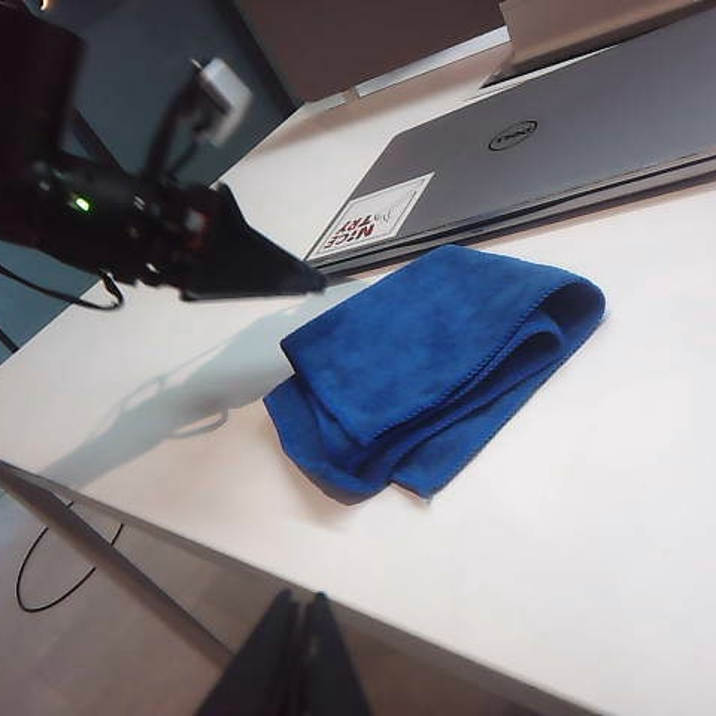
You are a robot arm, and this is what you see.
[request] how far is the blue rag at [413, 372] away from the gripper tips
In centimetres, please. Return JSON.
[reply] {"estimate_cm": 26.6}
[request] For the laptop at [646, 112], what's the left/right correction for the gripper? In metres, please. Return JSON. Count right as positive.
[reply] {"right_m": 0.181}
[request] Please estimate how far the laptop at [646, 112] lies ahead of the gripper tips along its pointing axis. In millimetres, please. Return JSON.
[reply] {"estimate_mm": 400}
